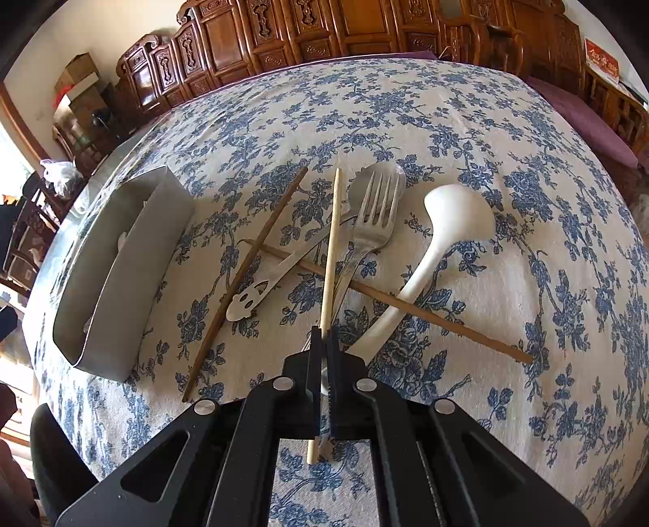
Which of these is closer to the viewer: the spot at <534, 253> or the spot at <280, 61>? -> the spot at <534, 253>
Given 34 centimetres, is the pale chopstick at <332, 247> nearer the camera than that? Yes or no? -> yes
Roughly how far is the brown chopstick at <390, 302> from the pale chopstick at <332, 247> in the actual scene? Roughly is fine. -> approximately 5 centimetres
I need to know which is nearer the camera, the brown chopstick at <390, 302> or the metal fork at <371, 227>. -> the brown chopstick
